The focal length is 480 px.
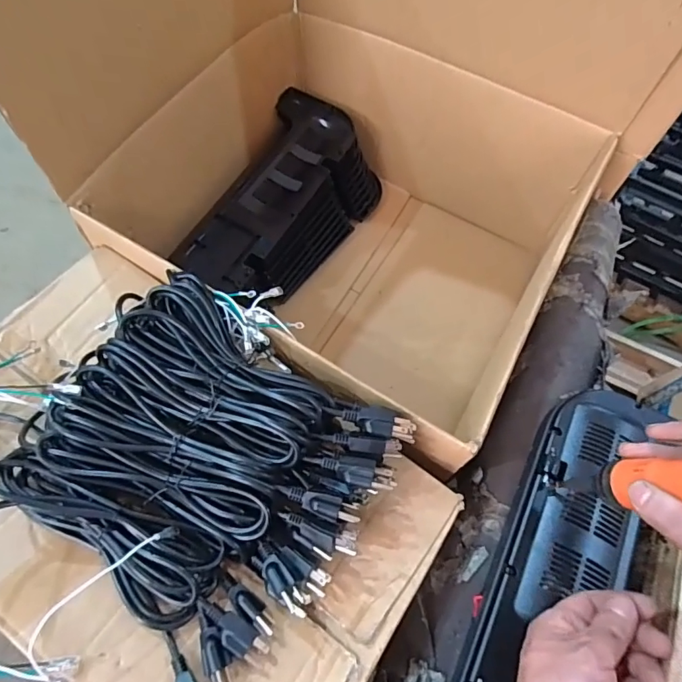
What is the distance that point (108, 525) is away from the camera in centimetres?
45.4

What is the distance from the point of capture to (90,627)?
43.9 cm

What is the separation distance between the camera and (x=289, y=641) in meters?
0.45

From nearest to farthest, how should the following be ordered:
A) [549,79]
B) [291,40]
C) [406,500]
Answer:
[406,500] → [549,79] → [291,40]

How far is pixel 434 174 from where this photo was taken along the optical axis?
923 mm

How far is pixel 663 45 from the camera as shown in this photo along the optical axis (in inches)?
23.24

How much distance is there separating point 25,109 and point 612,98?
0.73 metres

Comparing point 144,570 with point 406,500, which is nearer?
point 144,570

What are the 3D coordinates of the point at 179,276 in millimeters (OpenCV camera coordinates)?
(-178, -71, 530)

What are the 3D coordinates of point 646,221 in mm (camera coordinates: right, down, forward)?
(904, -353, 1428)

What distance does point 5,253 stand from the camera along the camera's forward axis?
1.73 m

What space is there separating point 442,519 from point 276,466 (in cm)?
17.7

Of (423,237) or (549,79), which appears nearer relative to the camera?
(549,79)

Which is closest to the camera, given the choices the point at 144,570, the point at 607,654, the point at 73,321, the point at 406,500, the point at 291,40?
the point at 607,654

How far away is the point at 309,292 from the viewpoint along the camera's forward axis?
0.87 metres

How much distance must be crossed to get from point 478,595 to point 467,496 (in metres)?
0.10

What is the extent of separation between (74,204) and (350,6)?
51.7 cm

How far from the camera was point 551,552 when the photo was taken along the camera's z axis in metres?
0.48

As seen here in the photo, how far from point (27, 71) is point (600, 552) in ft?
2.50

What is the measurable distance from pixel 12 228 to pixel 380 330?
1.60m

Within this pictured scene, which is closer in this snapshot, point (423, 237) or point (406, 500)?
point (406, 500)

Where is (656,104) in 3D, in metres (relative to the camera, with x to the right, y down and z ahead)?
(0.426, -0.318, 0.652)

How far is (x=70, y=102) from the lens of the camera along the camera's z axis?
1.836 feet
